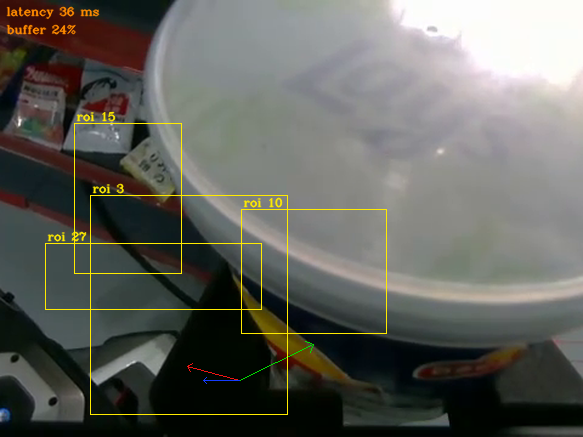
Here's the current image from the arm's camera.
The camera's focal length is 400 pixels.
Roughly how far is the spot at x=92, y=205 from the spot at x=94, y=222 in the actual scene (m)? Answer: about 0.051 m
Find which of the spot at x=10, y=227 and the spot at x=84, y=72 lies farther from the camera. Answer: the spot at x=10, y=227
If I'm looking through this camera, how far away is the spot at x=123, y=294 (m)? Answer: about 1.185 m
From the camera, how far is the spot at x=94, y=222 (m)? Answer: about 1.193 m
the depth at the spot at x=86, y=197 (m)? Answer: about 1.215 m
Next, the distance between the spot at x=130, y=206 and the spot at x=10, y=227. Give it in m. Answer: about 0.399 m
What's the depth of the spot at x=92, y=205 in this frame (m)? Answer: about 1.202 m
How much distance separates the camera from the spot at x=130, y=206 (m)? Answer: about 1.195 m
